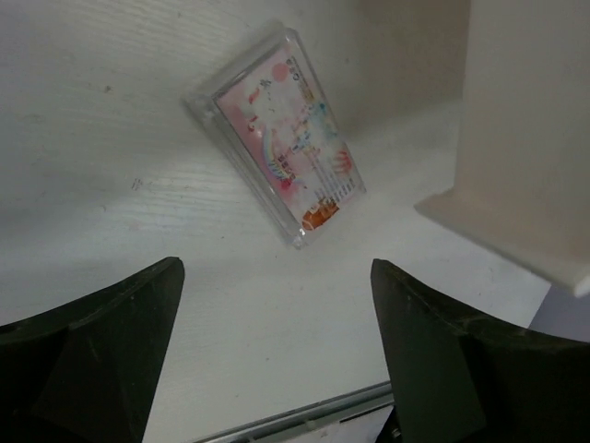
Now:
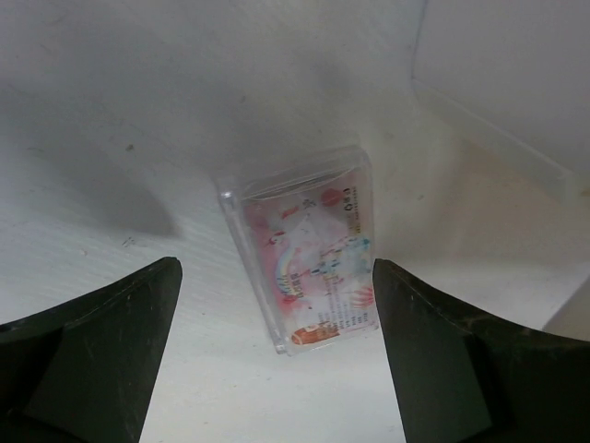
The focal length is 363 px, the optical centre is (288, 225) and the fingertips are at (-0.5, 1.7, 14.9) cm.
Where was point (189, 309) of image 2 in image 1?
[210, 238]
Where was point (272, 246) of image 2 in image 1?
[252, 133]
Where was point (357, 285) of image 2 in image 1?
[332, 152]
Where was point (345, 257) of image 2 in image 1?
[312, 127]
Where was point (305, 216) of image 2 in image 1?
[267, 96]
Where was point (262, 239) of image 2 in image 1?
[242, 128]
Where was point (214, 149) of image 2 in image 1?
[173, 66]
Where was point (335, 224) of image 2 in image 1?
[292, 96]
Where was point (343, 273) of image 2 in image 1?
[317, 143]
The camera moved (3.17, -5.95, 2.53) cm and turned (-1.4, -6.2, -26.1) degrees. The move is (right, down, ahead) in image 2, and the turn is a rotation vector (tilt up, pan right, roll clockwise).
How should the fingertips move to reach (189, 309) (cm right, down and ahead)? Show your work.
Same point in image 1: (210, 238)
Lens distortion: small
With the camera's turn undone = (210, 238) rotated by (1.4, 6.2, 26.1) degrees = (253, 203)
Shift in y = 203 - 309 = -106 px
Pixels from centre = 203 - 225 = -22 px
Depth = (focal length × move down - pixels from centre × move ahead) / shift = (363 × (-5.95) - (-22) × 2.53) / (-106) = (-2159.85 - (-55.66)) / (-106) = -2104.19 / (-106) = 19.9 cm
Right of the camera = (x - centre x) × depth / focal length = (189 - 288) × 19.9 / 363 = -5.4 cm
Down from the camera = (y - centre y) × depth / focal length = (309 - 225) × 19.9 / 363 = 4.6 cm
From the fingertips = (right, down, depth) - fingertips = (-5.4, 4.6, 19.9) - (-0.5, 1.7, 14.9) = (-4.9, 2.9, 5.0) cm
Would the fingertips close on that exact spot? no
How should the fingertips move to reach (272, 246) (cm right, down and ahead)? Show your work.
Same point in image 1: (252, 133)
Lens distortion: small
With the camera's turn undone = (252, 133) rotated by (1.4, 6.2, 26.1) degrees = (336, 126)
Shift in y = 126 - 246 = -120 px
Pixels from centre = 126 - 225 = -99 px
Depth = (focal length × move down - pixels from centre × move ahead) / shift = (363 × (-5.95) - (-99) × 2.53) / (-120) = (-2159.85 - (-250.47)) / (-120) = -1909.38 / (-120) = 15.9 cm
Right of the camera = (x - centre x) × depth / focal length = (272 - 288) × 15.9 / 363 = -0.7 cm
Down from the camera = (y - centre y) × depth / focal length = (246 - 225) × 15.9 / 363 = 0.9 cm
From the fingertips = (right, down, depth) - fingertips = (-0.7, 0.9, 15.9) - (-0.5, 1.7, 14.9) = (-0.2, -0.8, 1.0) cm
Would the fingertips close on that exact spot? maybe
